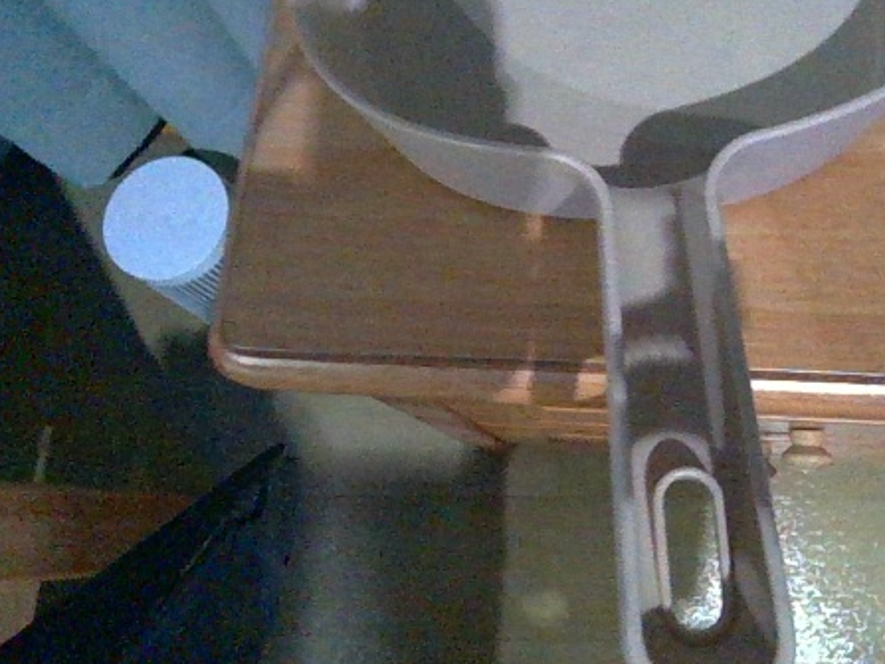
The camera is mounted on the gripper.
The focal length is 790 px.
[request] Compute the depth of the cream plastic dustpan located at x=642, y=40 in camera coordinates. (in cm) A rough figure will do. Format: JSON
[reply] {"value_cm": 29}
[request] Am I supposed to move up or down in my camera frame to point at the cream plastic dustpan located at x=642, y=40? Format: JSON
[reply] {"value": "up"}
